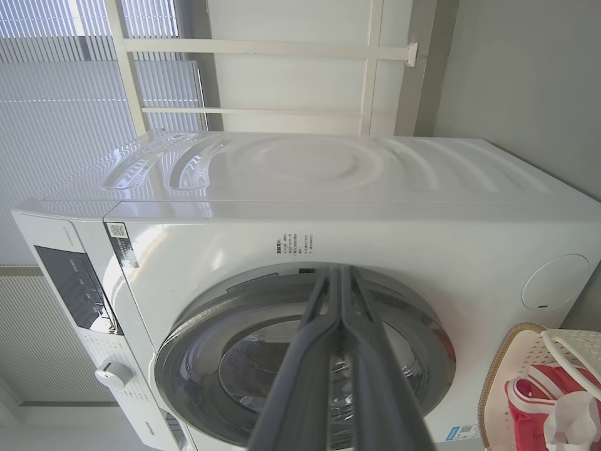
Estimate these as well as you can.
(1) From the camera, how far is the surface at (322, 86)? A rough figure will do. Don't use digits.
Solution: one thousand forty-five millimetres
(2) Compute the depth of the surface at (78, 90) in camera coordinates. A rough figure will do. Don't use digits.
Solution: one thousand one hundred eleven millimetres
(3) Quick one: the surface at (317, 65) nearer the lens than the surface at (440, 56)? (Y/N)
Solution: N
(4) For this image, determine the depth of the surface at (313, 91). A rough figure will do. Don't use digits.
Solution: one thousand fifty-three millimetres
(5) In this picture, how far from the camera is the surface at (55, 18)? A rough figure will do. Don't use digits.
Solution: one thousand ten millimetres
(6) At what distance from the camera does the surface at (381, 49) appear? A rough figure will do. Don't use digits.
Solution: nine hundred forty-four millimetres
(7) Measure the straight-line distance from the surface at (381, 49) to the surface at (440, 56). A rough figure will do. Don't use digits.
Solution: one hundred ninety-three millimetres
